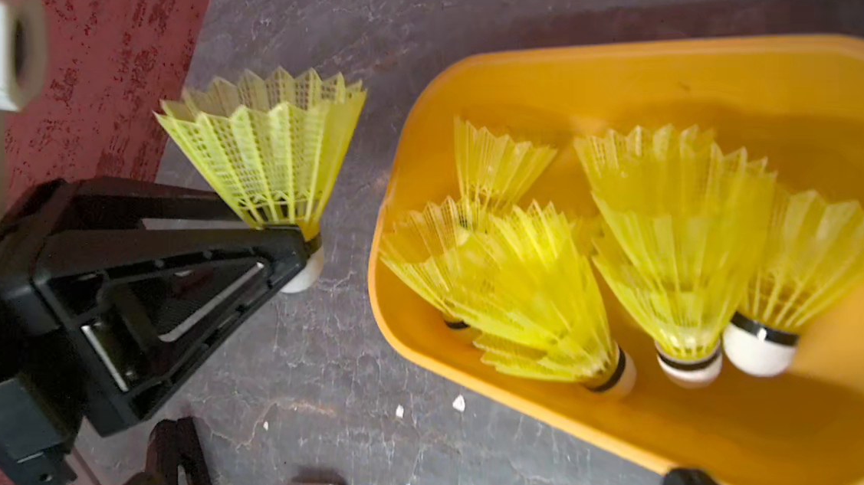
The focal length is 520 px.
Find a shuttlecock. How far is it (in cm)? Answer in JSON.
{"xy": [261, 132], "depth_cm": 17.0}
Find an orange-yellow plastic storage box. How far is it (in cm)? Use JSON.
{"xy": [817, 439], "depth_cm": 21.2}
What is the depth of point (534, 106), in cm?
31.1
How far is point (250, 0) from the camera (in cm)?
61.7
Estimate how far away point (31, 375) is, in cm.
15.0
